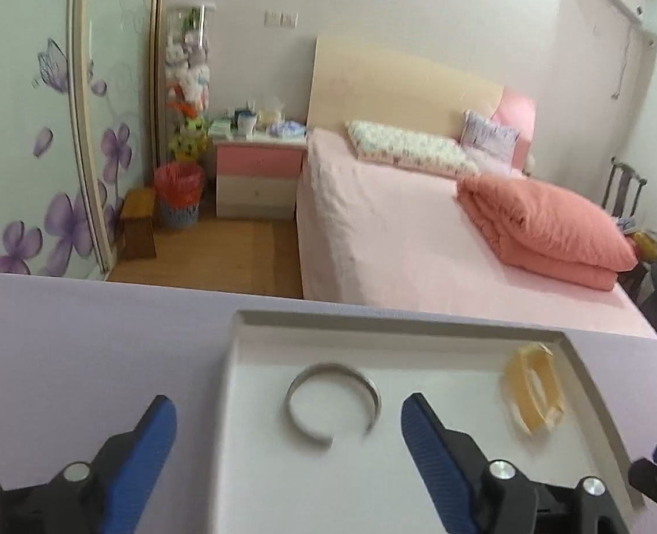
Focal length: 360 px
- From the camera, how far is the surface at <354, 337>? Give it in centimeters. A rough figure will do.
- 28 cm
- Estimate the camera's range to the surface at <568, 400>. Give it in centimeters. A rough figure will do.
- 27 cm
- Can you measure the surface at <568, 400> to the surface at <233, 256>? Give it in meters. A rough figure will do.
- 1.51 m
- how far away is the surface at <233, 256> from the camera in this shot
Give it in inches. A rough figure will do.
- 63 in
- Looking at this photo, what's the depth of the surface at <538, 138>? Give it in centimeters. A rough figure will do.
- 213 cm
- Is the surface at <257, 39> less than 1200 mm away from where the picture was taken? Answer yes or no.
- no
